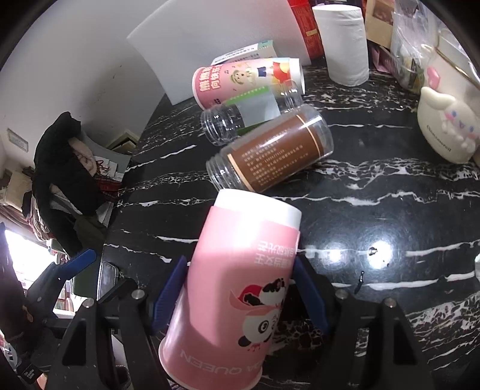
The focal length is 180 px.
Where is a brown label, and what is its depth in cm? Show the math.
Pixel: (287, 148)
Opposite edges: (264, 132), (289, 175)
Apparent span = sqrt((289 - 264)^2 + (175 - 132)^2) = 50 px
Actual span ≈ 4.5 cm
Depth = focal length * actual span / apparent span = 180 * 4.5 / 50 = 16.2 cm
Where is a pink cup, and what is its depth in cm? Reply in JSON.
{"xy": [215, 346], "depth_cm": 7.2}
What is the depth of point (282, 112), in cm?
19.1
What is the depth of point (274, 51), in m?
0.22
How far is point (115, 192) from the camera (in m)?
0.77
